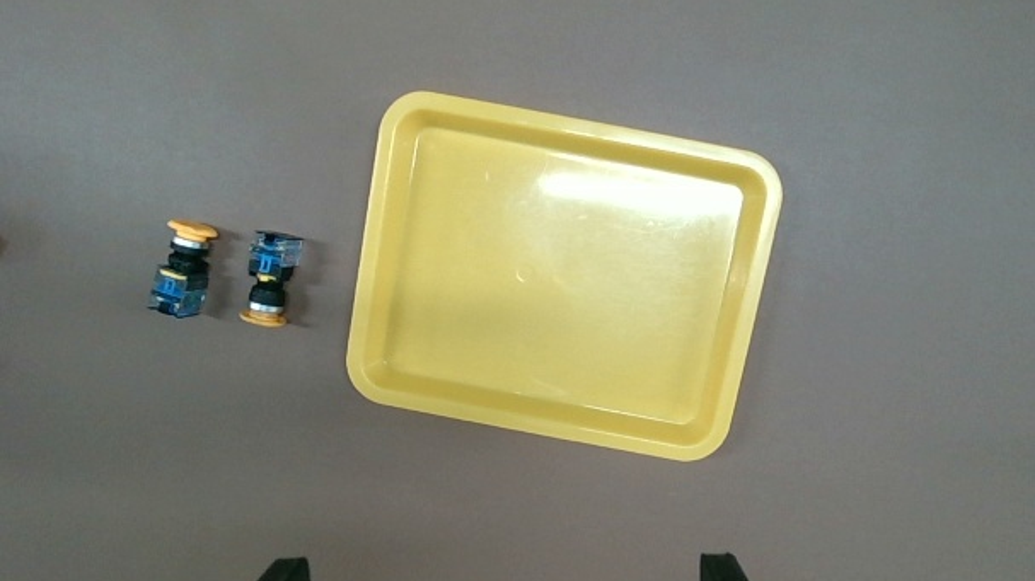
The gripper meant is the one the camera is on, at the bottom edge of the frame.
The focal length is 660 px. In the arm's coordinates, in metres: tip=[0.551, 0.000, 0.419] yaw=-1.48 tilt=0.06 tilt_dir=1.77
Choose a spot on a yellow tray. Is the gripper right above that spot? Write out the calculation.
Yellow tray: at (367, 343)
Spot straight below the gripper: (563, 335)
Gap right in the image ≈ -0.167 m
Gap up in the image ≈ -0.003 m
Image right, in the arm's axes = (cos(yaw), sin(yaw)) = (cos(-1.48), sin(-1.48)) = (0.091, -0.996)
Image up, in the arm's axes = (-sin(yaw), cos(yaw)) = (0.996, 0.091)
Move = gap right × image right + gap up × image up = -0.167 × (0.091, -0.996) + (-0.003) × (0.996, 0.091) = (-0.018, 0.166) m
Goal = tip + move = (0.551, 0.000) + (-0.018, 0.166) = (0.533, 0.166) m
Length of the move = √((-0.018)² + 0.166²) = 0.167 m
Lined up (within 0.02 m)? 0.167 ≥ 0.02, so no
